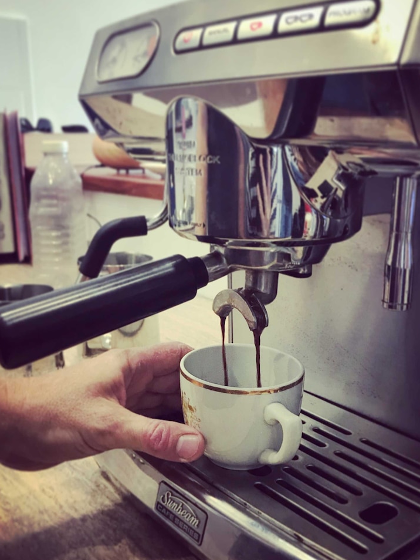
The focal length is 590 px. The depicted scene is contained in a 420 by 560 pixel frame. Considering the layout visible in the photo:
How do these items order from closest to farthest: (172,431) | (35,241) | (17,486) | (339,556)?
1. (339,556)
2. (172,431)
3. (17,486)
4. (35,241)

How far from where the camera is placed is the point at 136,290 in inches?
12.6

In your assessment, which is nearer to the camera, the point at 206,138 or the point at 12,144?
the point at 206,138

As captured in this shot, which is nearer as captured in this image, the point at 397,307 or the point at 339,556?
the point at 339,556

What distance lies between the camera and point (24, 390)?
0.37 metres

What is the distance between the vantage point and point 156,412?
0.45 metres

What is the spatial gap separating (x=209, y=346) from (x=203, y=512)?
4.7 inches

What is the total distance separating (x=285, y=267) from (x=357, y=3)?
0.15 metres

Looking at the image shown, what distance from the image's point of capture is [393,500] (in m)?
0.34

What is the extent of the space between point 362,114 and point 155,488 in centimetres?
26

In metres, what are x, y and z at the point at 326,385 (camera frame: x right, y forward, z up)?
(0.09, 0.46, -0.08)

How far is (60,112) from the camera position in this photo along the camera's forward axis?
120 inches

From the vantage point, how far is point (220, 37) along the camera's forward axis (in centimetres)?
32

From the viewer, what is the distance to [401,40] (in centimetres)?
25

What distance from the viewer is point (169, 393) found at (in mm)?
452

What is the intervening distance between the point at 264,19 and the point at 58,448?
272 mm

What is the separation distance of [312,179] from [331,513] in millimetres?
186

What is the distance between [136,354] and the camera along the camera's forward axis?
44cm

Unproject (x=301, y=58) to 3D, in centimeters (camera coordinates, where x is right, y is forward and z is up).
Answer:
(4, 28, 10)

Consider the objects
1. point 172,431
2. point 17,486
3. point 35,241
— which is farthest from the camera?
point 35,241

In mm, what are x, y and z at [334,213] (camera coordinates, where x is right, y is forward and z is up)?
(71, 342, 38)

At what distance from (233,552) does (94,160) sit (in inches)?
55.6

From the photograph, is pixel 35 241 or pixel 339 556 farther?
pixel 35 241
